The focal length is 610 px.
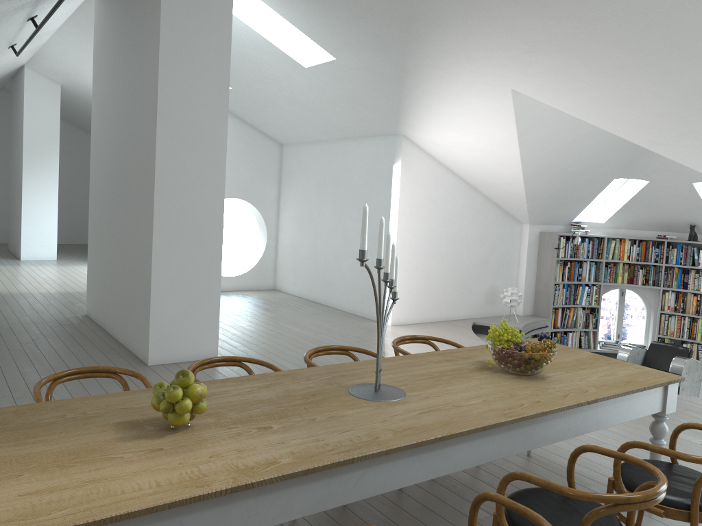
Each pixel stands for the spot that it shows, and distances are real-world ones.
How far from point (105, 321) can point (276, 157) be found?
15.6 feet

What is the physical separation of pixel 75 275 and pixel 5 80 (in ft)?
20.0

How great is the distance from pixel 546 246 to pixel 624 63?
514cm

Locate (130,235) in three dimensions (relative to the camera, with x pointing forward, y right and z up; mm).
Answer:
(6301, -2285, 92)

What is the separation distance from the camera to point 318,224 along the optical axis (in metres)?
9.89

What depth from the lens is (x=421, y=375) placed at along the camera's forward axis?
10.3ft

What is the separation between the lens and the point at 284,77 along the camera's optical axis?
7.94 meters

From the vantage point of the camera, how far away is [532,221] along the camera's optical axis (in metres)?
9.58

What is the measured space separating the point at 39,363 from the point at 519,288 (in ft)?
23.0

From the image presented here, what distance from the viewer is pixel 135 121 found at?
6.19 metres

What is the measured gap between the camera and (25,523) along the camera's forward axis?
1557 mm

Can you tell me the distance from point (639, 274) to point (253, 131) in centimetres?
688

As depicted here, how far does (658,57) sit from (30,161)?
12.4m

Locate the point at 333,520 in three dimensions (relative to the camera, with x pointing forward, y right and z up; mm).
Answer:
(3178, -91, -1445)

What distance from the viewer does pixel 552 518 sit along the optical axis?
7.71 feet

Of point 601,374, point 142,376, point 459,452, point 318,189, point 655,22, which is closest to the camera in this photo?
point 459,452

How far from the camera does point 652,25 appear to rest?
437cm

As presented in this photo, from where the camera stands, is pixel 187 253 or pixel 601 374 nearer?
pixel 601 374

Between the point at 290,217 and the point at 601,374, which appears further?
the point at 290,217

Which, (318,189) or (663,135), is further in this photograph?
(318,189)

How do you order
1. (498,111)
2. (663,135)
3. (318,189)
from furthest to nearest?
(318,189) → (498,111) → (663,135)

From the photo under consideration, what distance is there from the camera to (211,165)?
5971mm

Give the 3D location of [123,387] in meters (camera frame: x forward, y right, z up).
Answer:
(3.16, -1.18, -0.74)
